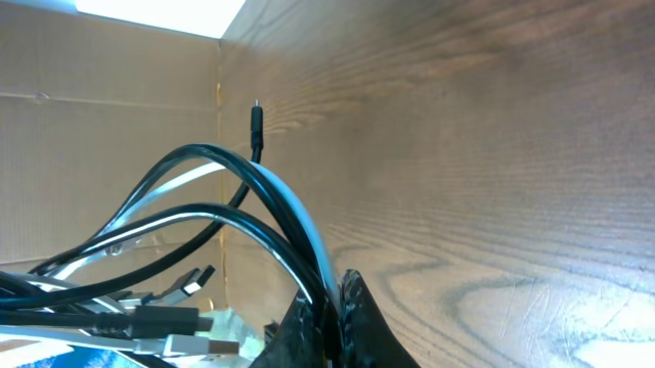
Q1. What is the distance between the camera and point (236,260)?
A1. 35.0 in

Q2. What is the distance between the camera and point (76,170)?
A2. 31.5 in

Q3. What is the distance between the camera and point (424,195)?
A3. 13.4 in

Q4. What is the distance between the camera and point (334,192)?
A4. 19.0 in

Q5. What is the distance between the camera and point (550,64)?
A5. 9.4 in

Q6. What is the distance between the camera and point (400,21)?
A6. 14.3 in

Q7. What is the Euclidean distance between point (76,170) and point (424,195)?
A7. 33.1 in

